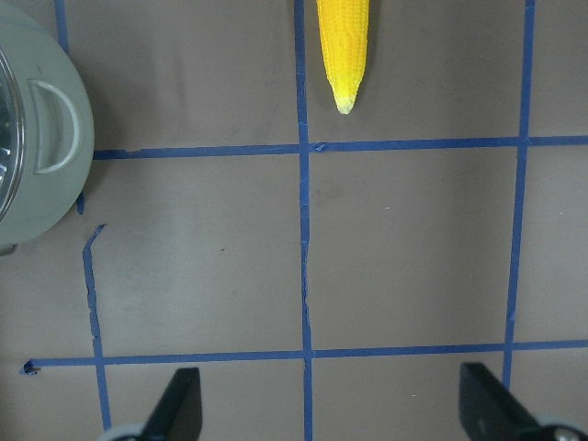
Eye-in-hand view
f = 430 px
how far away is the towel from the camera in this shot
No towel in view, so I can't say.
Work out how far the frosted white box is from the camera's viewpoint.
There isn't a frosted white box in this view.
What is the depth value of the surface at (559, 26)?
It's about 43.6 centimeters away.
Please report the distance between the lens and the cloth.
This photo doesn't show any cloth.
